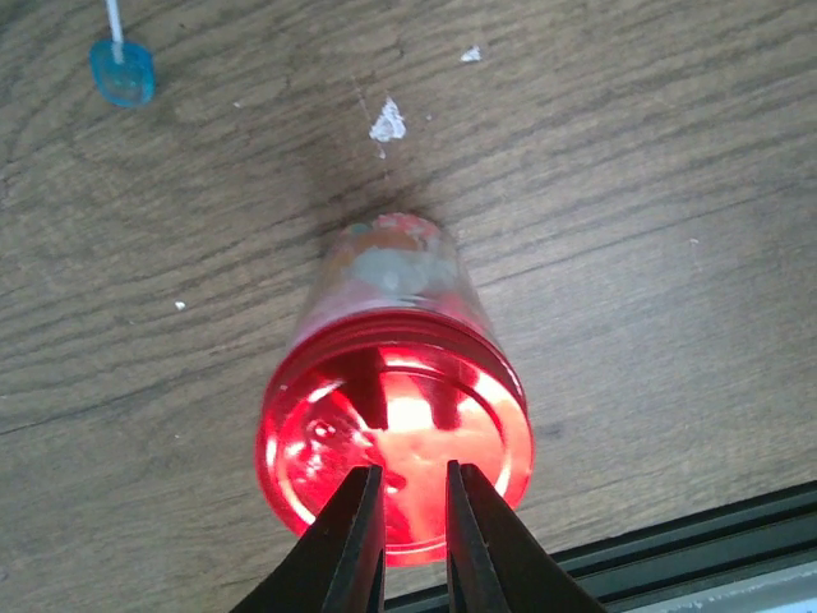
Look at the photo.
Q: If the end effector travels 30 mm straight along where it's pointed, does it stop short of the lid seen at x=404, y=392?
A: no
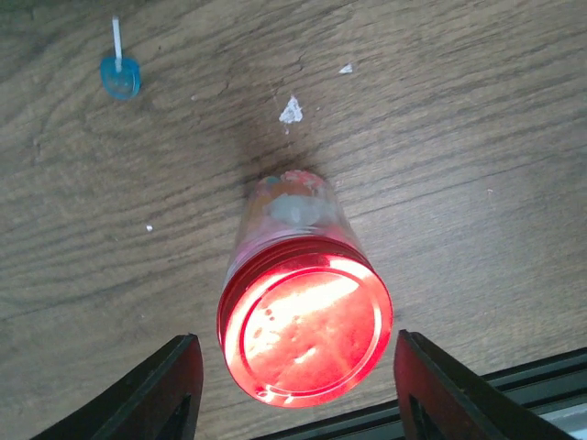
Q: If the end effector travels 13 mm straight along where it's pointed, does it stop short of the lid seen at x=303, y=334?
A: yes
